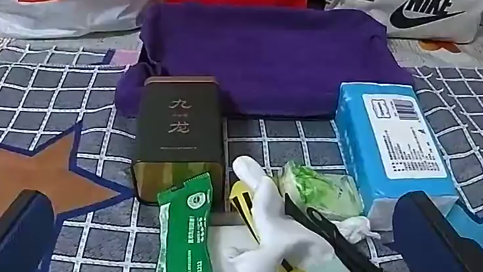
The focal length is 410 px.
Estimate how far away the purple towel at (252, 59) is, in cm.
54.7
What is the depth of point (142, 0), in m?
0.61
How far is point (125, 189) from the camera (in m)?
0.37
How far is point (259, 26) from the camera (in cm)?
60.9
